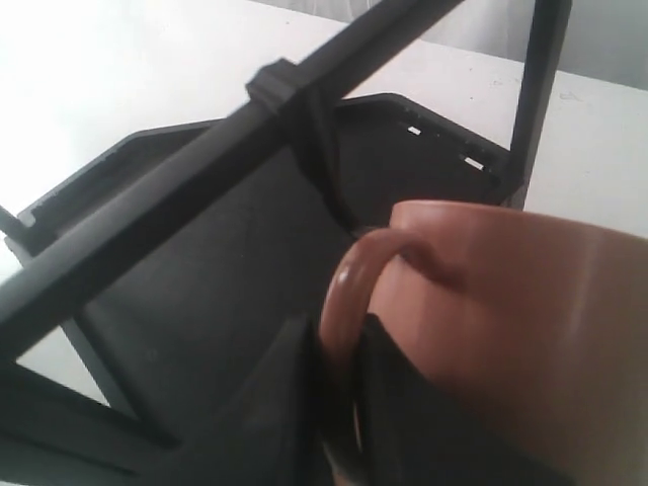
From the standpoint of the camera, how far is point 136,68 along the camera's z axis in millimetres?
712

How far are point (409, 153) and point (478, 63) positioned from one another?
364 millimetres

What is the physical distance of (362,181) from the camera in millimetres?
302

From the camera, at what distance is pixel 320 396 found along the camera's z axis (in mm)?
100

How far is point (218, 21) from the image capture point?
747 millimetres

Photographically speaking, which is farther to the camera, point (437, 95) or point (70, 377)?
point (437, 95)

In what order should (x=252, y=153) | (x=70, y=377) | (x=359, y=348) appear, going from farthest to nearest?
(x=70, y=377) → (x=252, y=153) → (x=359, y=348)

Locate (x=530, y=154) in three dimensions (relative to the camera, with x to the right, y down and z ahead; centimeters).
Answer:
(10.9, -3.6, 26.3)

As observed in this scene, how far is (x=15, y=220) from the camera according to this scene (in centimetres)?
32.7

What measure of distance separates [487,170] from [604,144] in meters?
0.300

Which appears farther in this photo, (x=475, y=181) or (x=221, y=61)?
(x=221, y=61)

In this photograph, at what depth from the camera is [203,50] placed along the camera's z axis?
0.712 m

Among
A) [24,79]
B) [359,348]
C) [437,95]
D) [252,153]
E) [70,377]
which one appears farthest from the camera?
[24,79]

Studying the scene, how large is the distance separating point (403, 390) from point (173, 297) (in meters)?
0.249

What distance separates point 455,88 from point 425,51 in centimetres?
8.1

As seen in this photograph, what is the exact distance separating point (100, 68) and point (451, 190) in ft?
2.047

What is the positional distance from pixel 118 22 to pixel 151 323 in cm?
65.4

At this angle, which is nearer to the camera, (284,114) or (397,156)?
(284,114)

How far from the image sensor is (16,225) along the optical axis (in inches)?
12.86

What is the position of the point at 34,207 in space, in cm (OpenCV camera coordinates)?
(-19.6, -1.1, 34.4)

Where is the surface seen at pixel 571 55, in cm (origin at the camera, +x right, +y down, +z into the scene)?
(29.8, -20.2, 60.3)

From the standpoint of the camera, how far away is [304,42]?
2.236 feet

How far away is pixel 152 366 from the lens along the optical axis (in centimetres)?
28.4
